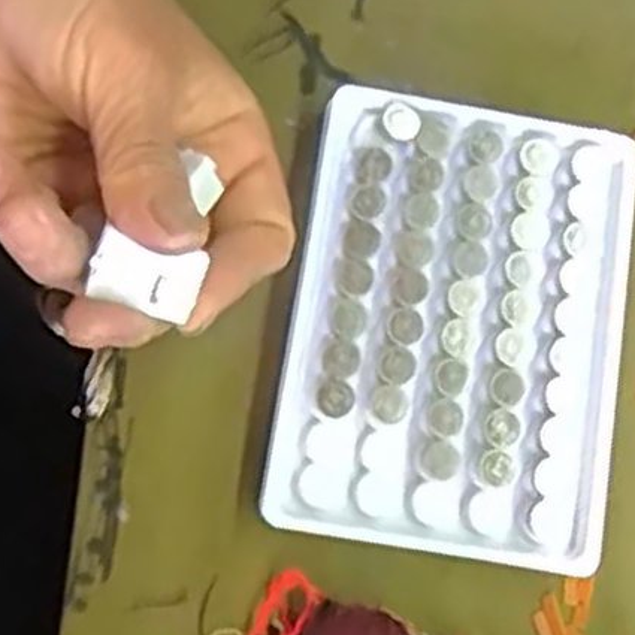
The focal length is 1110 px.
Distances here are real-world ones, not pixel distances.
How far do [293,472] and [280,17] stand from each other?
144 millimetres

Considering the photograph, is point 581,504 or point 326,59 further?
point 326,59

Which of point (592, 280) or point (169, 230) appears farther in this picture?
point (592, 280)

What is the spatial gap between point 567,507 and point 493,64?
0.14 metres

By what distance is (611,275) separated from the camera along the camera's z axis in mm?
324

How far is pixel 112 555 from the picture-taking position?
31.9cm

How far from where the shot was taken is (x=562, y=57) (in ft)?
1.18

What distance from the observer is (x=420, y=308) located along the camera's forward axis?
1.045ft

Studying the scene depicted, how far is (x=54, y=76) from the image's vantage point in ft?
0.93

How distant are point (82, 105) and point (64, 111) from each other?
1.1 cm

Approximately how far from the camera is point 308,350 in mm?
321

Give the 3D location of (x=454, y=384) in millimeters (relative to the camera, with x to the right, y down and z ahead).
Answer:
(39, 19, 314)

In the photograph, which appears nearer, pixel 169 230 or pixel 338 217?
pixel 169 230

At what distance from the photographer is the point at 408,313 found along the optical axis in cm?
31.8

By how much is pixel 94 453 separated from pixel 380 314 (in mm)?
91

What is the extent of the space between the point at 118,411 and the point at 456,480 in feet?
0.32

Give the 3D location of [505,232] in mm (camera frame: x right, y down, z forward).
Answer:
(56, -25, 326)

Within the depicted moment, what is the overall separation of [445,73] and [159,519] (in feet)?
0.54

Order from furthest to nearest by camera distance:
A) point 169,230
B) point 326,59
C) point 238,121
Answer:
point 326,59 → point 238,121 → point 169,230

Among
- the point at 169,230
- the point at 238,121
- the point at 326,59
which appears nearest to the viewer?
the point at 169,230

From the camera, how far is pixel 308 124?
0.34 metres

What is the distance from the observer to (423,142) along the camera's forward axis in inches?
12.74

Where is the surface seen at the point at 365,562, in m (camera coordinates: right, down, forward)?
(0.014, 0.070, 0.326)
